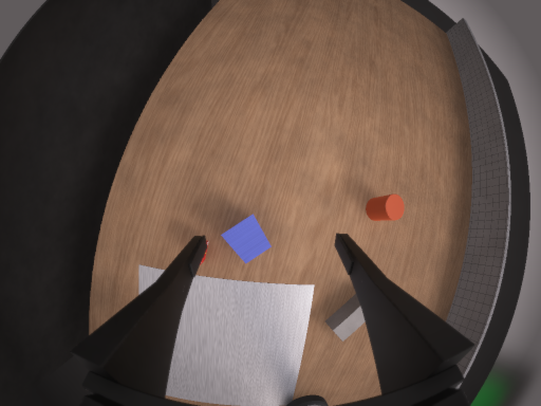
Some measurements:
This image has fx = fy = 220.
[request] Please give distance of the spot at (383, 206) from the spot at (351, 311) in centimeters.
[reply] ~16.6 centimetres.
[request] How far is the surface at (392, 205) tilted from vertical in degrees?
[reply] ~89°.
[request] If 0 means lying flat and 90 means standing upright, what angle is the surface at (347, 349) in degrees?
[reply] ~0°.
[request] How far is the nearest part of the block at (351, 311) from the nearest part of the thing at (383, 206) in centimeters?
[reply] ~11.9 centimetres.
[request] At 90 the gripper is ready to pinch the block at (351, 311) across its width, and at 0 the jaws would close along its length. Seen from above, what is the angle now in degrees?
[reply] ~37°.
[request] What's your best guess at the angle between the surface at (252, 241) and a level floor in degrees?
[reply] ~48°.
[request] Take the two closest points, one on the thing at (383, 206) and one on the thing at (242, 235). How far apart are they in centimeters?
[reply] ~16.6 centimetres.
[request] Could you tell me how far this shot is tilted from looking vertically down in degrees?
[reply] ~9°.
